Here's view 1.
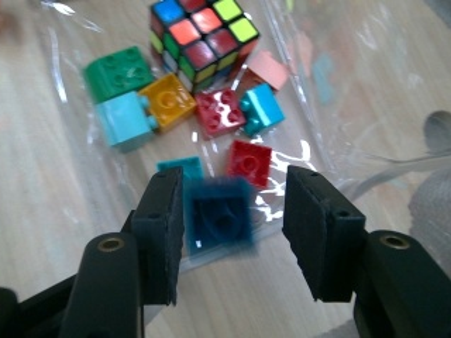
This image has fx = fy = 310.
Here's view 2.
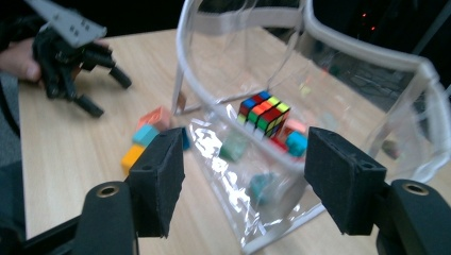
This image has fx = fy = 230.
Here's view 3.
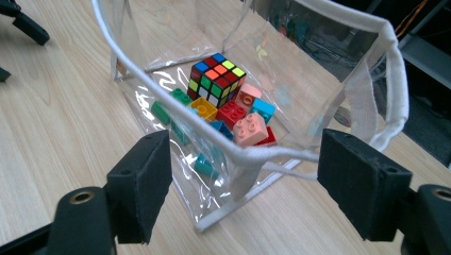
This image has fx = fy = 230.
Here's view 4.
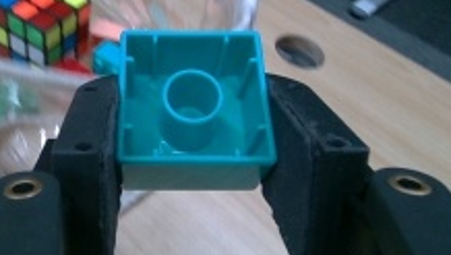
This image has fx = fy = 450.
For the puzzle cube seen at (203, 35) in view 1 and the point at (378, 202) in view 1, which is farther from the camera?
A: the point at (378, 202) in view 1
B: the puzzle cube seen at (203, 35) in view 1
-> A
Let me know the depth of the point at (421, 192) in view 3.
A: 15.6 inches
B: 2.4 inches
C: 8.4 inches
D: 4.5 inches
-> B
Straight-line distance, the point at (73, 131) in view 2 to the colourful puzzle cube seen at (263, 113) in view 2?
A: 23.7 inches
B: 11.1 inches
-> B
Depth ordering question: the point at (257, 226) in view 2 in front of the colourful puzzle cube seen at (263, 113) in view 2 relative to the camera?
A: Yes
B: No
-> A
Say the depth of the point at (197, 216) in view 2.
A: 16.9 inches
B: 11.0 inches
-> B
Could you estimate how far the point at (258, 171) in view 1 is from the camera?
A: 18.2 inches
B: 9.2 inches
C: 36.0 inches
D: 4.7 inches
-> B
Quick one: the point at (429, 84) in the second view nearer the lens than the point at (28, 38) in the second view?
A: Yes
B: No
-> A
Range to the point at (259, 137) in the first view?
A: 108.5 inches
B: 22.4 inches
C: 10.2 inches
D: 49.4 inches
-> C
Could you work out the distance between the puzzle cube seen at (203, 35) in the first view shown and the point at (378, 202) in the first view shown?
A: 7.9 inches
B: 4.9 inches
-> A
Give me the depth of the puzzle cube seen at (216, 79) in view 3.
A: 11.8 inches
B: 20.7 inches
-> A
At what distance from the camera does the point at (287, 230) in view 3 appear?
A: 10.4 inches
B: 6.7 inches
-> A
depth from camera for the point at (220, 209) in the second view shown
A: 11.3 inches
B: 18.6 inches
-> A
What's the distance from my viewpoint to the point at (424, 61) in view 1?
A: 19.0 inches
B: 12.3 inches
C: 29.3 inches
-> B
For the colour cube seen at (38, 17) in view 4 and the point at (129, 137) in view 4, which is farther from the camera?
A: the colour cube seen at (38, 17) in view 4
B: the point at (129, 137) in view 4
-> A
